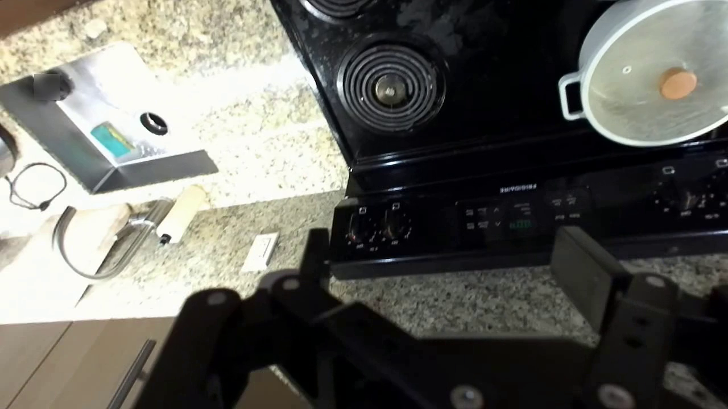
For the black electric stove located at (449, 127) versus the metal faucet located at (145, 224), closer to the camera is the black electric stove.
